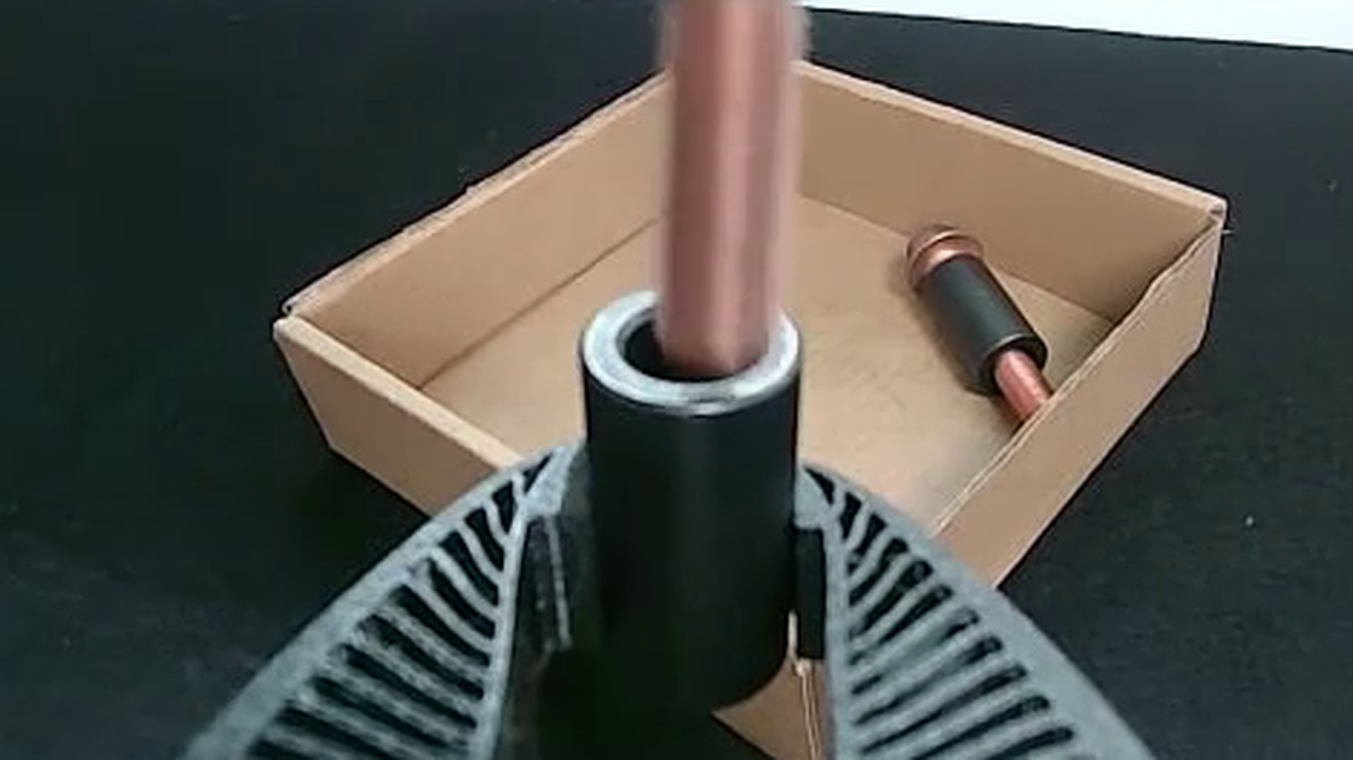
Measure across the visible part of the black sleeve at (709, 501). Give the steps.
Real size ~ 1.8 cm
Edges: (590, 498), (794, 504)
Size in the image = sqrt((794 - 590)**2 + (504 - 498)**2) = 204 px
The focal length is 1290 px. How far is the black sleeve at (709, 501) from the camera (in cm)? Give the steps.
Depth = focal length * real size / size in the image = 1290 * 1.8 / 204 = 11.4 cm
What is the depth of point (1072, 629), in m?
0.284
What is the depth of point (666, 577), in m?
0.117
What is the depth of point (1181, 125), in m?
0.459
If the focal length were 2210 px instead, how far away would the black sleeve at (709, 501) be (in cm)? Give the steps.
Depth = focal length * real size / size in the image = 2210 * 1.8 / 204 = 19.5 cm
